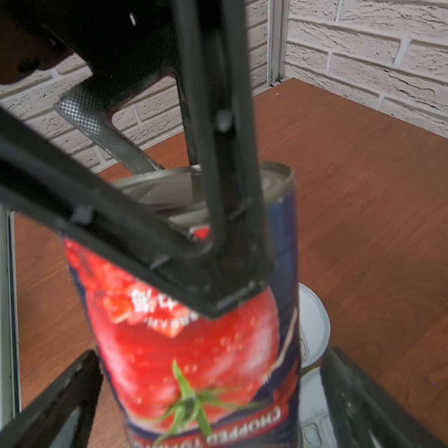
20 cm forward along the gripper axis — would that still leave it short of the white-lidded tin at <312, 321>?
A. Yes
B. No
B

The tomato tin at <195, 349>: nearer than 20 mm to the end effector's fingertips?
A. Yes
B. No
B

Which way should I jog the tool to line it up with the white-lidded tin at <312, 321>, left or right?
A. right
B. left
A

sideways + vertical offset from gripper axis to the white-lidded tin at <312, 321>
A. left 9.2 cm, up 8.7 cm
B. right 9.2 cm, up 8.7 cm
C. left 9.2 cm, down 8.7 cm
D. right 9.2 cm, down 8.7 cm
D

